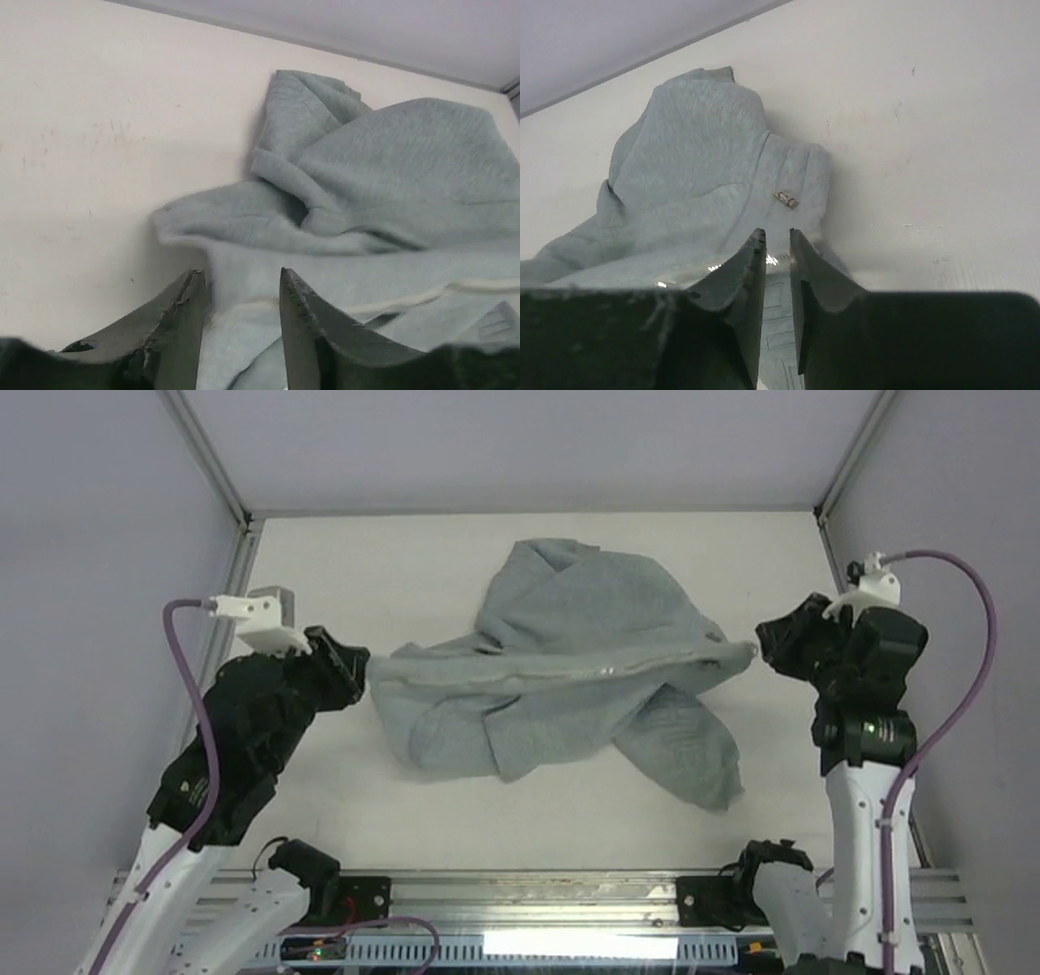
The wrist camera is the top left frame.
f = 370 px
Q1. From the wrist camera, does the jacket at (382, 189) show up left or right of the gripper?
(A) left (B) right
A1. (B) right

Q2. What's the z-distance of the jacket at (382, 189) from the camera?
(A) 97 millimeters (B) 465 millimeters (C) 45 millimeters (D) 213 millimeters
A2. (B) 465 millimeters

